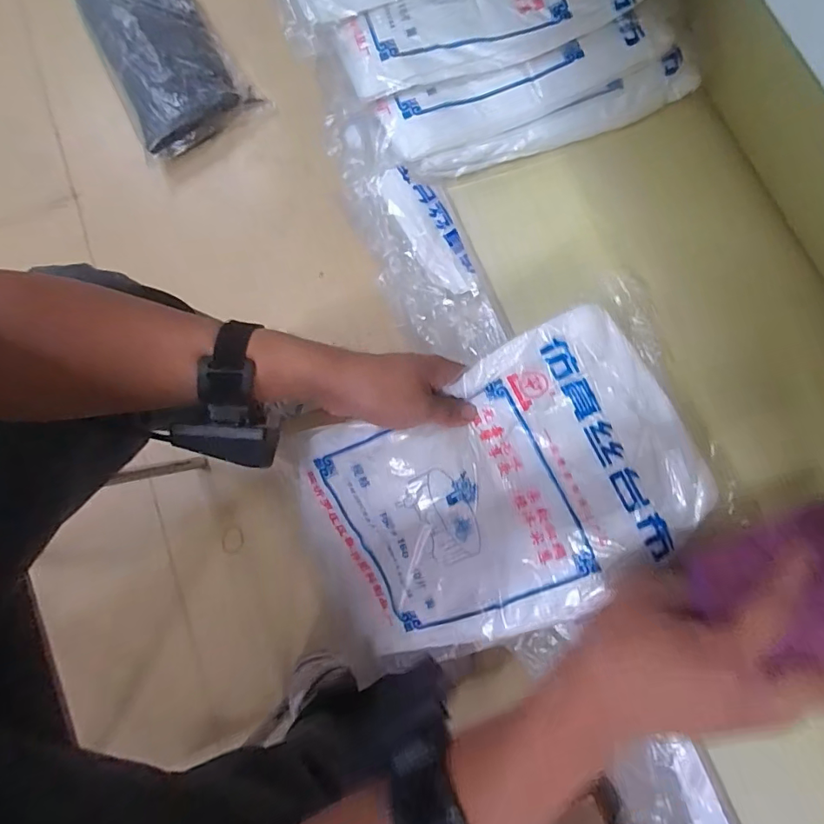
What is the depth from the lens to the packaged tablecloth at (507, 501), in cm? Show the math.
Edge pixels: (331, 580), (679, 416)
Real size across the line of sight: about 32.0 cm
Size in pixels = sqrt((679 - 331)^2 + (580 - 416)^2) = 385 px
Focal length: about 490 px
Depth = focal length * real size / size in pixels = 490 * 32.0 / 385 = 40.7 cm
